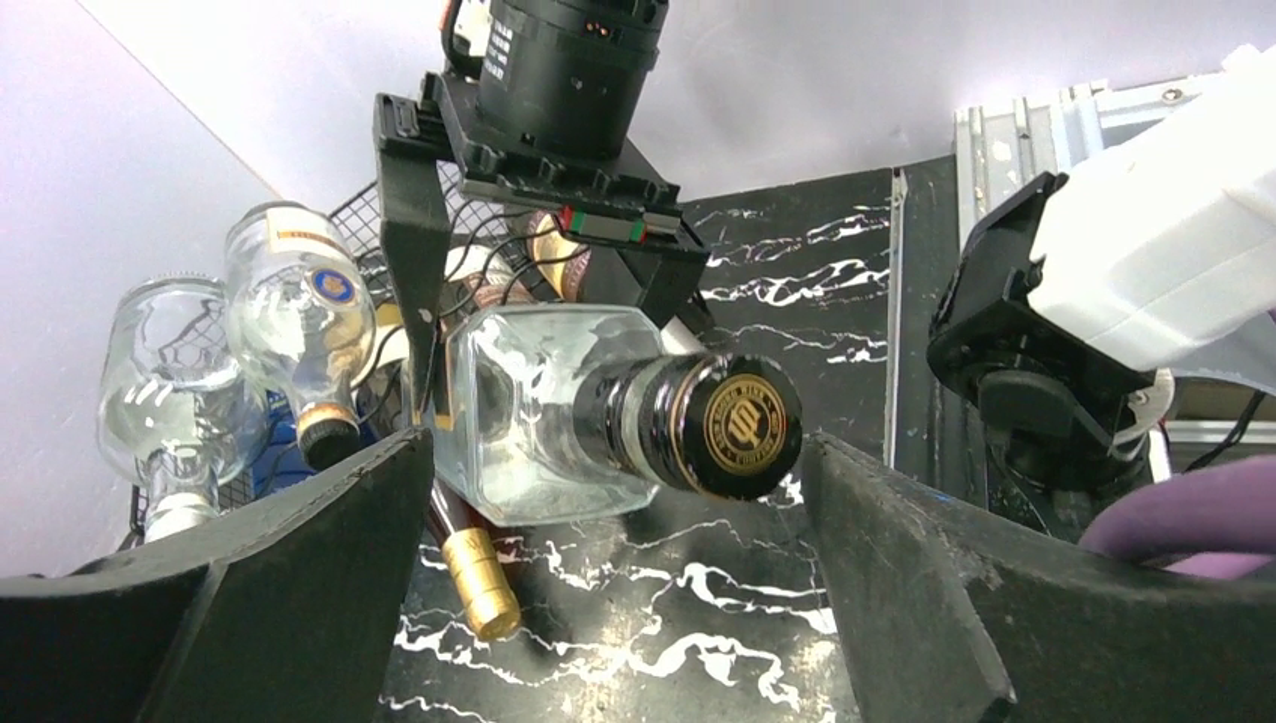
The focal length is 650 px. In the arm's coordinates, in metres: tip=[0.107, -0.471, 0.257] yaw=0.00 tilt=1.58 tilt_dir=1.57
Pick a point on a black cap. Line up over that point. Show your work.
Black cap: at (330, 437)
Going straight down, the gripper lands at: (615, 445)
Offset right in the image ≈ -0.192 m
Offset up in the image ≈ 0.099 m
Image right, in the arm's axes = (cos(yaw), sin(yaw)) = (cos(0.00), sin(0.00)) = (1.000, 0.000)
Image up, in the arm's axes = (-sin(yaw), cos(yaw)) = (0.000, 1.000)
Move = offset right × image right + offset up × image up = -0.192 × (1.000, 0.000) + 0.099 × (0.000, 1.000) = (-0.192, 0.099) m
New position = tip + move = (0.107, -0.471) + (-0.192, 0.099) = (-0.085, -0.372) m
Length of the move = √((-0.192)² + 0.099²) = 0.216 m
Lined up already (within 0.02 m)? 0.216 ≥ 0.02, so no
